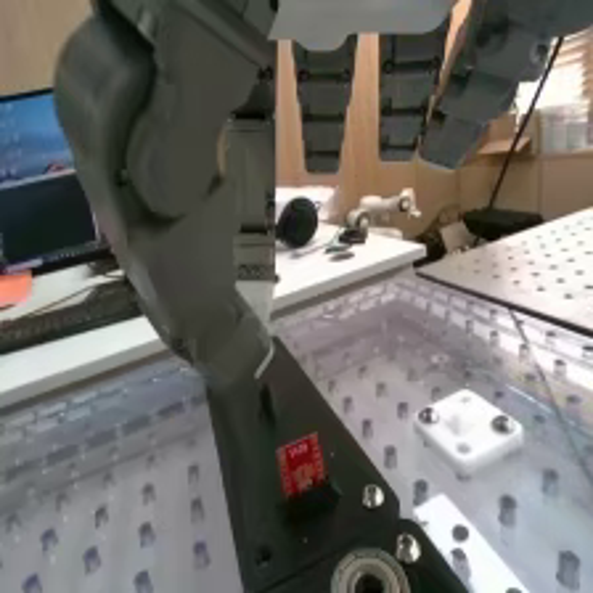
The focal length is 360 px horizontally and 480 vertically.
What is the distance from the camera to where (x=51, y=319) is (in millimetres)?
809

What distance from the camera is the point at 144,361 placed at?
63.0cm

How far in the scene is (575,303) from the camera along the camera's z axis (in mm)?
292

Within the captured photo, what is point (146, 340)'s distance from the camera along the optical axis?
0.627m

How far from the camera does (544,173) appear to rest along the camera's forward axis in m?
2.501

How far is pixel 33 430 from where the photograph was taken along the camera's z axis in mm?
290

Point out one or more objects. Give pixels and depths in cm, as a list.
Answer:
- small red board [300,464]: 16.3 cm
- black bar [260,530]: 15.6 cm

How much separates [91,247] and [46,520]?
83.3 centimetres

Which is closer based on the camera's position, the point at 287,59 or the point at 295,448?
the point at 295,448

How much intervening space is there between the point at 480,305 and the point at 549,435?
0.152 metres

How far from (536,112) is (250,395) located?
301.4 centimetres

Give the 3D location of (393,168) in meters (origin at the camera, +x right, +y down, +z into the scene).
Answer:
(0.773, -0.800, 3.021)

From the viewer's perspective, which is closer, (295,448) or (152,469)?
(295,448)

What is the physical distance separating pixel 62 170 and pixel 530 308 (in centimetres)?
101.2

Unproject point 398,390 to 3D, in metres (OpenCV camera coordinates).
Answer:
(0.064, 0.047, 0.238)

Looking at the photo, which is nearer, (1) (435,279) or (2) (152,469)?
(2) (152,469)

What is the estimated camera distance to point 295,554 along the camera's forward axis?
0.143 m

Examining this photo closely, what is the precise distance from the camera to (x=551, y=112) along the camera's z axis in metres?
2.435
